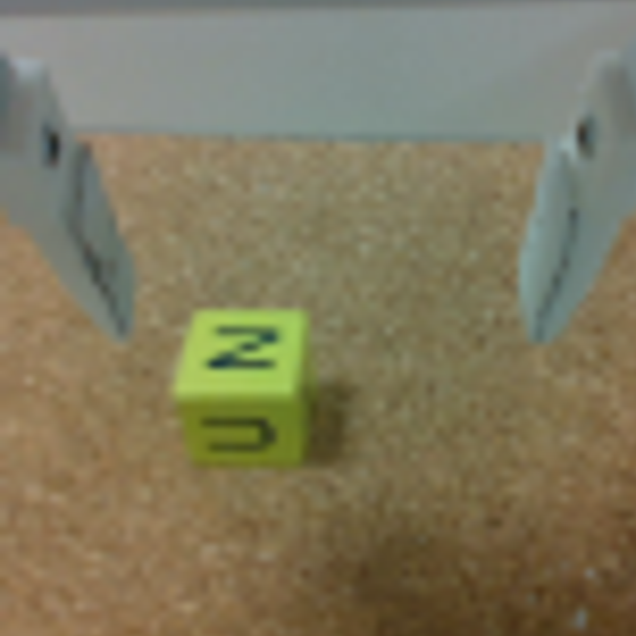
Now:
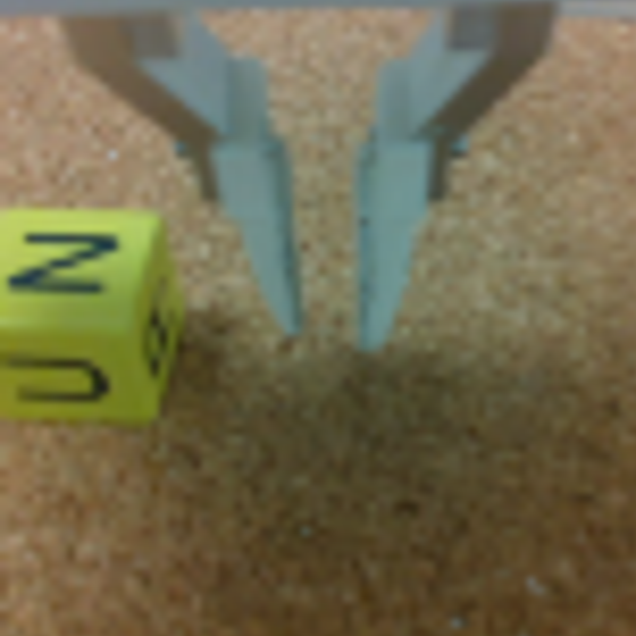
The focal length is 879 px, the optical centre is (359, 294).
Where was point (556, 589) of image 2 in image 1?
[605, 576]
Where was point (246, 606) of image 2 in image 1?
[380, 591]
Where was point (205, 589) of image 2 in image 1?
[349, 580]
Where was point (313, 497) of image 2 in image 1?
[422, 516]
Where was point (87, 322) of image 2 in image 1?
[262, 389]
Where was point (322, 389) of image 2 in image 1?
[422, 437]
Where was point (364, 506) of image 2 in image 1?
[460, 521]
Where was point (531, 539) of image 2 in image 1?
[586, 542]
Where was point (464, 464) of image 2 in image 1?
[532, 490]
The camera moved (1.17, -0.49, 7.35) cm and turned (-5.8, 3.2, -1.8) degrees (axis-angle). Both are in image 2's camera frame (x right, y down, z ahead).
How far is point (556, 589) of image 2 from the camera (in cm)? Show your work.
Match in image 1: (605, 576)
Lens distortion: small
Corrected for the turn = (605, 576) rotated by (5.8, -3.2, 1.8) degrees = (540, 484)
Parallax in y = 484 − 589 = -105 px
Pixels from centre = 484 − 294 = 190 px
Depth = (focal length × move down − pixels from centre × move ahead) ÷ parallax = (879 × (-0.49) − 190 × 7.35) ÷ (-105) = (-430.71 − 1396.5) ÷ (-105) = -1827.21 ÷ (-105) = 17.4 cm
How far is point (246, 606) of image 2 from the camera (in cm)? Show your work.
Match in image 1: (380, 591)
Lens distortion: small
Corrected for the turn = (380, 591) rotated by (5.8, -3.2, 1.8) degrees = (323, 495)
Parallax in y = 495 − 606 = -111 px
Pixels from centre = 495 − 294 = 201 px
Depth = (focal length × move down − pixels from centre × move ahead) ÷ parallax = (879 × (-0.49) − 201 × 7.35) ÷ (-111) = (-430.71 − 1477.35) ÷ (-111) = -1908.06 ÷ (-111) = 17.2 cm
